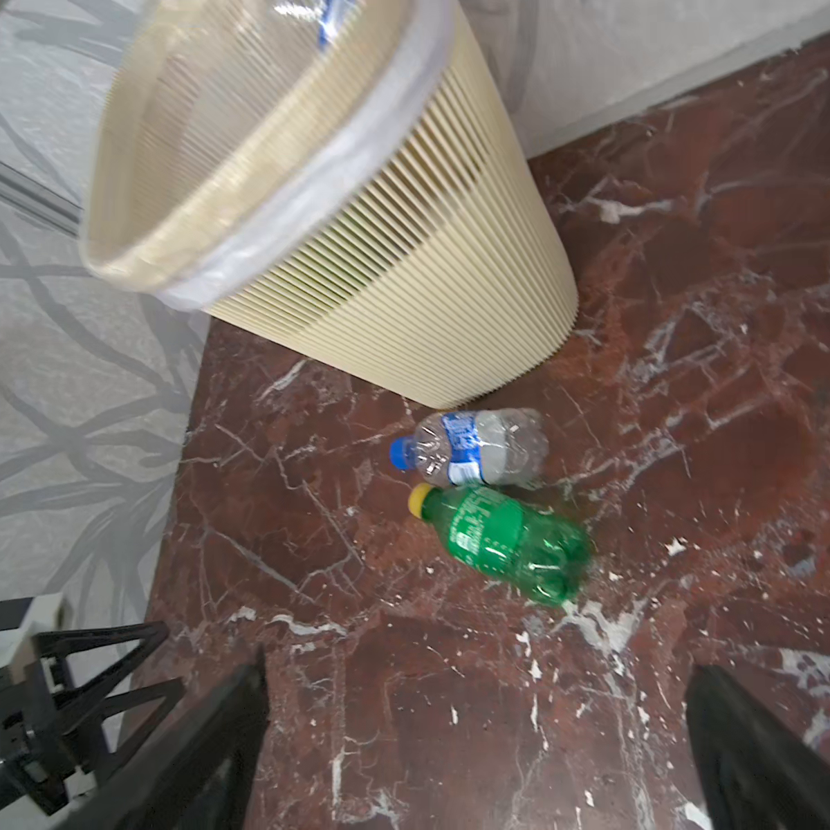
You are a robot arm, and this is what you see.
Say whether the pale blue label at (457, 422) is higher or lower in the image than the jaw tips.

higher

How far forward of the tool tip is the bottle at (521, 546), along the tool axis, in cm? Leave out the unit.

20.5

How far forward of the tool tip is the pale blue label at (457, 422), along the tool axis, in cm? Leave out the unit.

30.3

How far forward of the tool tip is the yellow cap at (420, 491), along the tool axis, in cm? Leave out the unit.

28.4

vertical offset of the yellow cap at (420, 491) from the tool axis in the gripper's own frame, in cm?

15.4 down

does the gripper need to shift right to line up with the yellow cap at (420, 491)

no

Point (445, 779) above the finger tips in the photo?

no

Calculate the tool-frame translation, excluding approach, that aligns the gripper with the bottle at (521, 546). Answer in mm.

40 right, 145 down

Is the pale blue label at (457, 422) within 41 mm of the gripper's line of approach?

no

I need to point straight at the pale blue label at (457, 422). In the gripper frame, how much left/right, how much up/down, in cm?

0.8 left, 9.9 down

